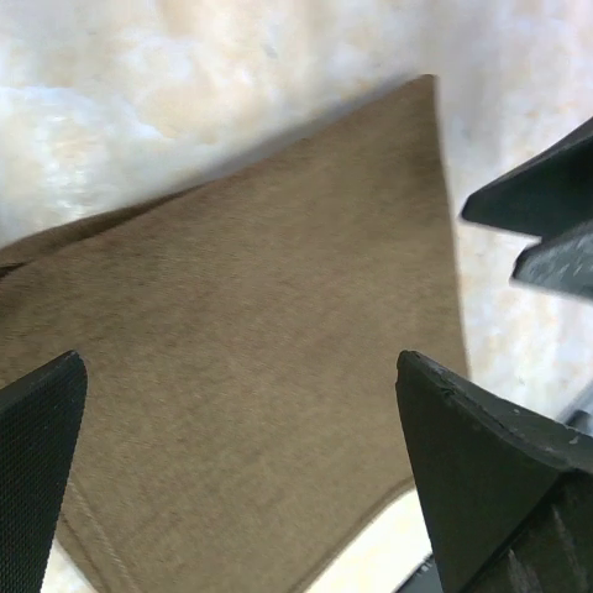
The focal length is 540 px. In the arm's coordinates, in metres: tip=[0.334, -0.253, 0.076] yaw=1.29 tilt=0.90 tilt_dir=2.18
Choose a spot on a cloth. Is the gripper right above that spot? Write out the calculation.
Cloth: at (241, 295)
Spot straight below the gripper: (134, 320)
Offset right in the image: about 0.050 m
Offset up in the image: about 0.003 m
Image right, in the arm's axes = (cos(yaw), sin(yaw)) = (cos(1.29), sin(1.29)) = (0.277, 0.961)
Image up, in the arm's axes = (-sin(yaw), cos(yaw)) = (-0.961, 0.277)
Move = offset right * image right + offset up * image up = 0.050 * (0.277, 0.961) + 0.003 * (-0.961, 0.277) = (0.011, 0.049) m
New position = tip + move = (0.334, -0.253) + (0.011, 0.049) = (0.345, -0.204) m
Length of the move = sqrt(0.011^2 + 0.049^2) = 0.050 m
Lined up (within 0.02 m)? 0.050 >= 0.02, so no
